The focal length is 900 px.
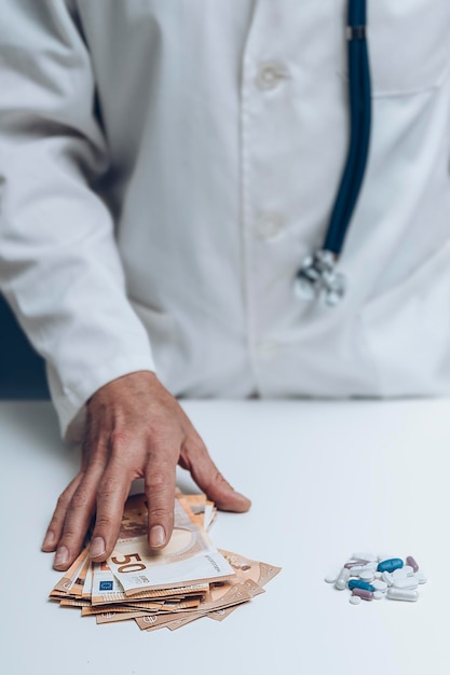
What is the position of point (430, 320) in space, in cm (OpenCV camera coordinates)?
(29, -2, 129)

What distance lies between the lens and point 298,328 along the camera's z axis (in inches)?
49.6

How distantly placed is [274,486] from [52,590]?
306 mm

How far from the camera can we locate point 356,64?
1131mm

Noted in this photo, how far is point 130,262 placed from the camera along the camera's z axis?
1.26 metres

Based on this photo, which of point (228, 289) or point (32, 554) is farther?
point (228, 289)

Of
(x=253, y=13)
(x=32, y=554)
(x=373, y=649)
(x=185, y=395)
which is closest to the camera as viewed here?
(x=373, y=649)

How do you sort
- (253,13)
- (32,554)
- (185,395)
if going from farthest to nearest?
(185,395)
(253,13)
(32,554)

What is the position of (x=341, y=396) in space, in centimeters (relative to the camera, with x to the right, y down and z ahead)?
(17, 9, 132)

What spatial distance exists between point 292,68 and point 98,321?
41cm

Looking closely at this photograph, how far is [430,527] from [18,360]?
988 mm

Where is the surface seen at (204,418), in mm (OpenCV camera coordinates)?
(-29, 113, 1252)

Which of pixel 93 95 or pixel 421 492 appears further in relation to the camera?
pixel 93 95

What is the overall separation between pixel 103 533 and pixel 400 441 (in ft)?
1.43

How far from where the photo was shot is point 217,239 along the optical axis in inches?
47.7

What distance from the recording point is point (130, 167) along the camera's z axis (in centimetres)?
127

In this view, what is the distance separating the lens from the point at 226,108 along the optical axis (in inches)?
45.4

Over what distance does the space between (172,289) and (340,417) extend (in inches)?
11.5

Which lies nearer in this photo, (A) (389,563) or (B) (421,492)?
(A) (389,563)

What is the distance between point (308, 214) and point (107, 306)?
297 millimetres

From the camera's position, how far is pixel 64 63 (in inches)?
46.5

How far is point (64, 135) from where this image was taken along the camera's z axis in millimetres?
1252

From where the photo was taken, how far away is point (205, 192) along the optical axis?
1.19m
